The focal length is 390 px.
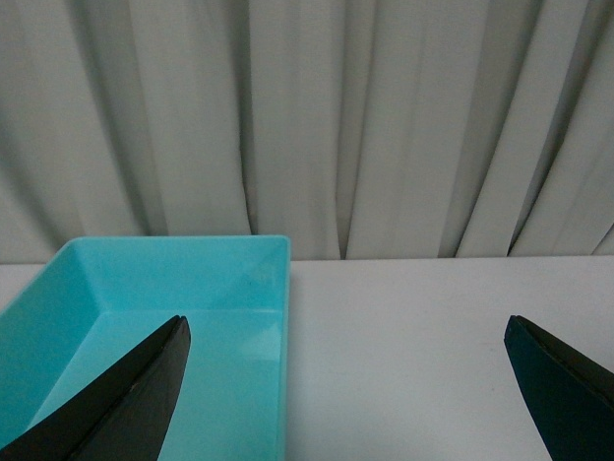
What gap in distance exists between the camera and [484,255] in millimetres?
590

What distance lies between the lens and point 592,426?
74mm

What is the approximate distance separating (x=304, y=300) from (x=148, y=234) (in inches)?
9.54

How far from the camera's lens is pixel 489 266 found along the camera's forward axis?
0.570 metres

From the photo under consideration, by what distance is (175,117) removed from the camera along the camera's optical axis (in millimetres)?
443

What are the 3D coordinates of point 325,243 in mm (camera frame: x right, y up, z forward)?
(26, -19, 561)

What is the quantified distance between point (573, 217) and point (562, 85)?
0.667ft

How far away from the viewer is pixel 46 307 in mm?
381

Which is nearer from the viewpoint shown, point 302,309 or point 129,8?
point 129,8

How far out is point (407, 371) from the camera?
40.8 cm

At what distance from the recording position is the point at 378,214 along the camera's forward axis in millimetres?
532

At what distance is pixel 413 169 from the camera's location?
0.492 metres

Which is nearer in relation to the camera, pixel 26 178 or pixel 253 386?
pixel 253 386

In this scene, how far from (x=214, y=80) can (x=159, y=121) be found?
3.13 inches

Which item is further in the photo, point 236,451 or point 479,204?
point 479,204

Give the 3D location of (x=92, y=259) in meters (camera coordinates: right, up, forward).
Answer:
(-0.241, -0.033, 0.438)

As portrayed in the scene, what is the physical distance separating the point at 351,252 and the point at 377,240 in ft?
0.134
